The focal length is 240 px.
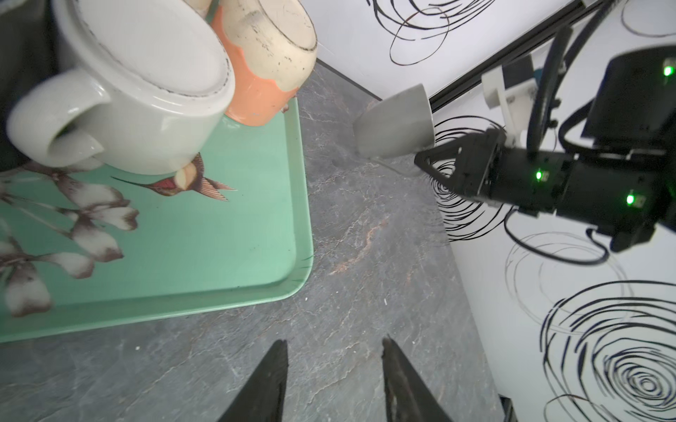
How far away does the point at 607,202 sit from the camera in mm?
188

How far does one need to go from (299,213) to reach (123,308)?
0.517 feet

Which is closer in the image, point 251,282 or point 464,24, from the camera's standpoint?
point 251,282

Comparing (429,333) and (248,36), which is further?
(429,333)

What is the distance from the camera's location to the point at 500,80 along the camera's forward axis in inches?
9.77

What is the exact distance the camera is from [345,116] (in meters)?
0.416

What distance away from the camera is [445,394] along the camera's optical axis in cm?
38.3

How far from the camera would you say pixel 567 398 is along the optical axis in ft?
1.648

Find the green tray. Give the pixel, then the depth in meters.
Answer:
(233,270), 0.201 meters

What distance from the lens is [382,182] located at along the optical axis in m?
0.441

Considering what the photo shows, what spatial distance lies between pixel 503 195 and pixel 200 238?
11.36 inches

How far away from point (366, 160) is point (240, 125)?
9.17 inches

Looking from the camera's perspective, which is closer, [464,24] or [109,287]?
[109,287]

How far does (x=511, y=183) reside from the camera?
0.233 metres

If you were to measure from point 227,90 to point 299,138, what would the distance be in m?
0.135

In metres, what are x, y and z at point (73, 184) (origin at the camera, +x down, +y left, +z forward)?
(-0.017, 0.163, 0.147)

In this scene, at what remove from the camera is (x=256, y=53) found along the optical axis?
0.191 metres

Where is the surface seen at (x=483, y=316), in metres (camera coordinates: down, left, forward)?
(0.247, -0.380, 0.604)
